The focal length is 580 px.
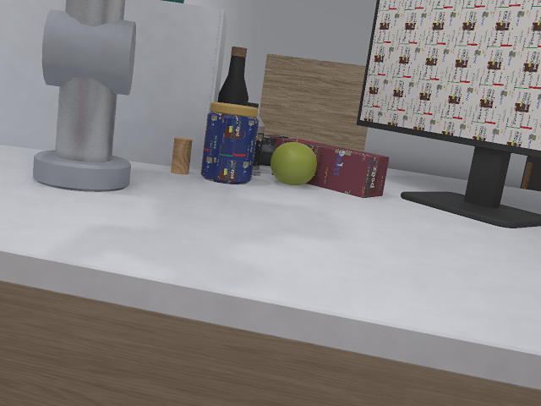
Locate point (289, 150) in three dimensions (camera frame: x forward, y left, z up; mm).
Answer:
(990, -32, 89)

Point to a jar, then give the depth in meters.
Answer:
(230, 143), 0.930 meters

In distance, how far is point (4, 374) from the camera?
1832mm

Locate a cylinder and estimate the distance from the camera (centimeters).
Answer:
(181,156), 97.2 centimeters

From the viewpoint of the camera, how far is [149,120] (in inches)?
40.68

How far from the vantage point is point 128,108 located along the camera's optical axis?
1027mm

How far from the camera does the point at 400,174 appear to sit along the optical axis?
1414 millimetres

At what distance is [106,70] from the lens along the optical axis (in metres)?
0.732

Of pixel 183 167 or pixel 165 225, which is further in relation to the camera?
pixel 183 167

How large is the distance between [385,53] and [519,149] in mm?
348

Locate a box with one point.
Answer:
(346,169)

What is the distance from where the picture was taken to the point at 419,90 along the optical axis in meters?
1.108

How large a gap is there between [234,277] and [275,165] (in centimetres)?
52.2

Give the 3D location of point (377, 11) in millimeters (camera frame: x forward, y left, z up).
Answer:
(1185, -217, 390)

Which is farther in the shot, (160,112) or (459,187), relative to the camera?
(459,187)

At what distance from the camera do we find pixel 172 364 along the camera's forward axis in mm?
2055

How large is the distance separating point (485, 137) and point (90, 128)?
65.5 cm

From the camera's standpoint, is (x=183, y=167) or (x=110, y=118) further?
(x=183, y=167)

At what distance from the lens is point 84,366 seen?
1.949m

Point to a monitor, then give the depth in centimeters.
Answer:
(495, 89), 99.0 centimeters

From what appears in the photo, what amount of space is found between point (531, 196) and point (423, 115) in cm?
41.4
